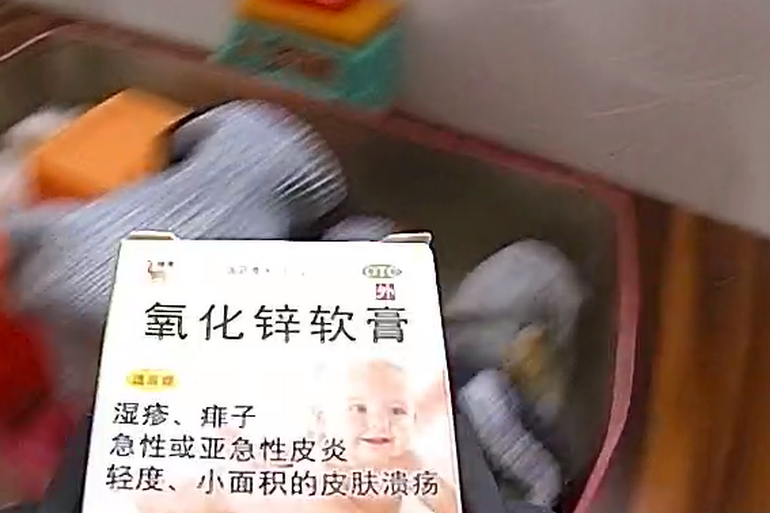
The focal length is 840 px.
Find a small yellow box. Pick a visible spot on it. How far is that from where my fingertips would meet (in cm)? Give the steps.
Where the fingertips would meet: at (270, 434), depth ≈ 13.1 cm
Small yellow box: at (272, 504), depth ≈ 8.9 cm
Ahead = object depth - fingertip depth = 8.9 - 13.1 = -4.2 cm
Right of the fingertips ≈ 0.0 cm
Down from the fingertips ≈ -0.3 cm
Total distance = √(ahead² + right² + down²) = √((-4.2)² + 0.0² + (-0.3)²) = 4.2 cm
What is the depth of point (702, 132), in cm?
34.9
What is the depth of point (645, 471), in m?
0.254
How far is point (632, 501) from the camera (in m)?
0.245
